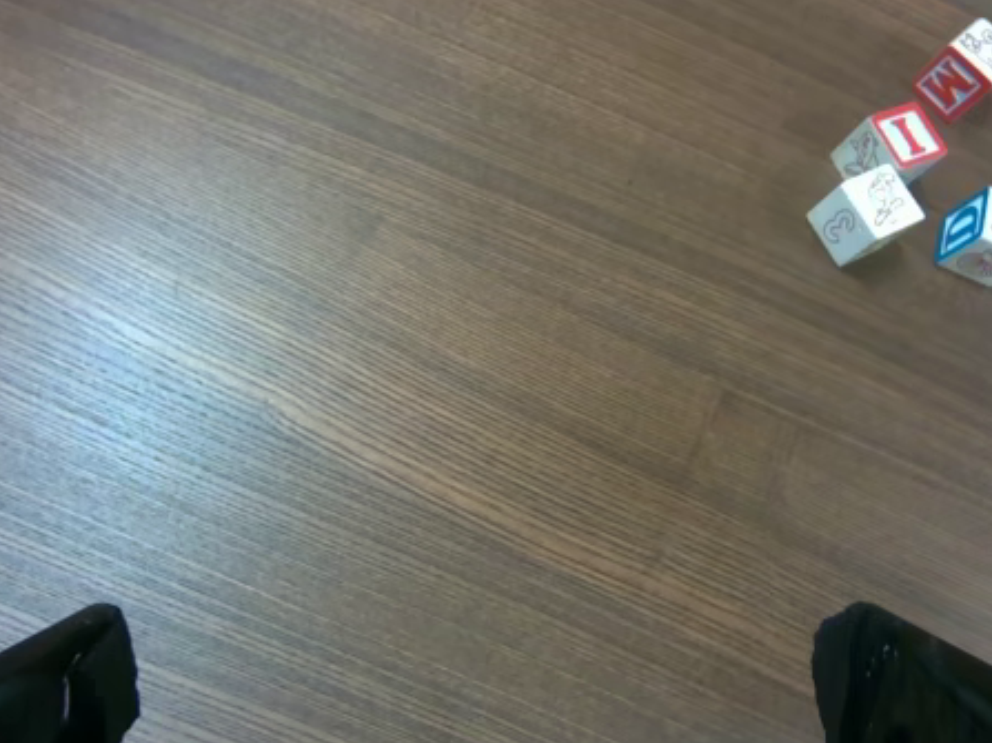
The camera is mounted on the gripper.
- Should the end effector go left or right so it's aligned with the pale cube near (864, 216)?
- right
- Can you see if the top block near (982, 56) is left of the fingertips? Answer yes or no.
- no
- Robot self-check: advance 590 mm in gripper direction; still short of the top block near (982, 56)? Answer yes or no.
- no
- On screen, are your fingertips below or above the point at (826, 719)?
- above
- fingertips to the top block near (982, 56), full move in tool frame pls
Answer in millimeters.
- right: 246 mm, up: 64 mm, forward: 320 mm
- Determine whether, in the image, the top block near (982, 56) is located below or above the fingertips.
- above
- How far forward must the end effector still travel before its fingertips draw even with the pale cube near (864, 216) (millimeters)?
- around 246 mm
